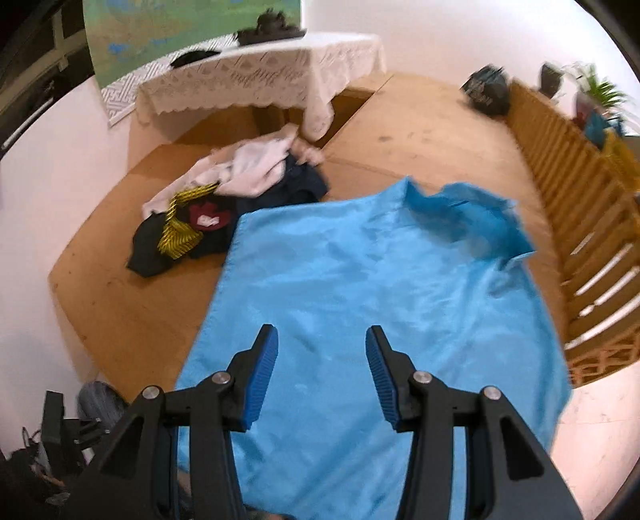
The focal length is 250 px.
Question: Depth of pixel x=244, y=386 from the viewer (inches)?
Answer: 2.9 inches.

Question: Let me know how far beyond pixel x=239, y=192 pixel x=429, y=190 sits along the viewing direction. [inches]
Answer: 4.7 inches.

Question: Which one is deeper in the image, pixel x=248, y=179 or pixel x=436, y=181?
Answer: Pixel x=436, y=181.

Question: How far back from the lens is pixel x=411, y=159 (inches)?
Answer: 20.9 inches.

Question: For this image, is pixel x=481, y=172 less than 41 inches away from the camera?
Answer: Yes.

